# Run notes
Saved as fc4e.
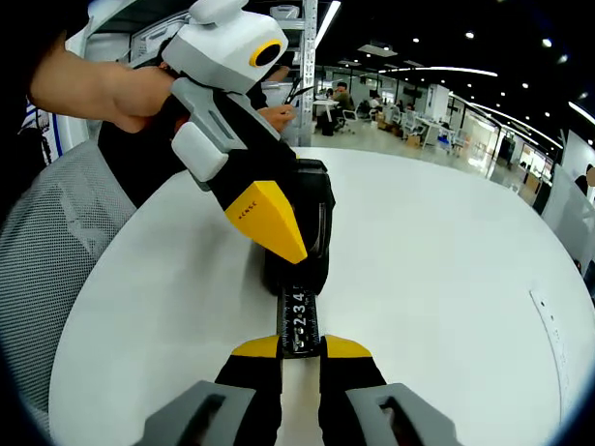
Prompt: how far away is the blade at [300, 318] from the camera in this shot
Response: The blade at [300, 318] sits about 11.7 cm away.

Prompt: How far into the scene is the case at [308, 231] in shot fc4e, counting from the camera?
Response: Close to 12.6 cm.

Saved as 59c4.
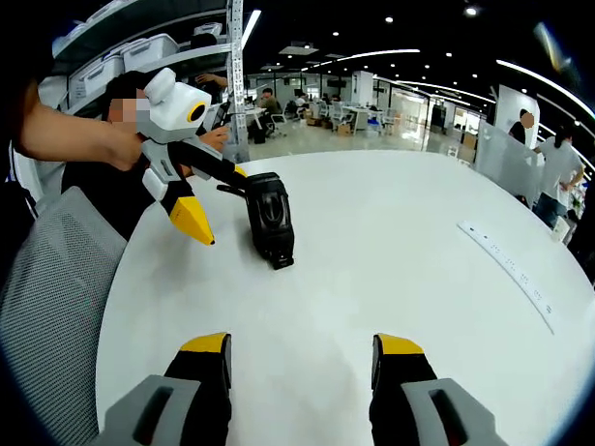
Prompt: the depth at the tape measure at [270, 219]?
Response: Depth: 22.1 cm.

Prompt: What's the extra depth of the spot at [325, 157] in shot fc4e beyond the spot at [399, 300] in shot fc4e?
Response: About 28.2 cm.

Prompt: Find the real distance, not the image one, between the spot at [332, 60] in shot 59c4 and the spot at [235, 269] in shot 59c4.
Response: My estimate is 668.0 cm.

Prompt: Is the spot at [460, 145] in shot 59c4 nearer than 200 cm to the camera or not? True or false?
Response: false

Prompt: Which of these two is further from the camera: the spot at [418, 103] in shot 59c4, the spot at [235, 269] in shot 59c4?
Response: the spot at [418, 103] in shot 59c4

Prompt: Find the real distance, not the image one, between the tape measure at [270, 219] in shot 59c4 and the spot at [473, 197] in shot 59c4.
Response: Straight line: 52.0 cm.

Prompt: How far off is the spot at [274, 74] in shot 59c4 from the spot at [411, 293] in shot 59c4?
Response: Straight line: 645.2 cm.

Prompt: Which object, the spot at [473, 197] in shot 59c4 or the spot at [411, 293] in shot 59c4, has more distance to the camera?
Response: The spot at [473, 197] in shot 59c4, I'd say.

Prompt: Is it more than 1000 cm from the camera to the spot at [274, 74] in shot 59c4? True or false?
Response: false

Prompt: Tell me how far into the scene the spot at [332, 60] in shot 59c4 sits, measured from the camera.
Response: It's roughly 461.5 cm from the lens.

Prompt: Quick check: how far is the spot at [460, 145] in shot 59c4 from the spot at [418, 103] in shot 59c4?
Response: Best guess: 192.8 cm.

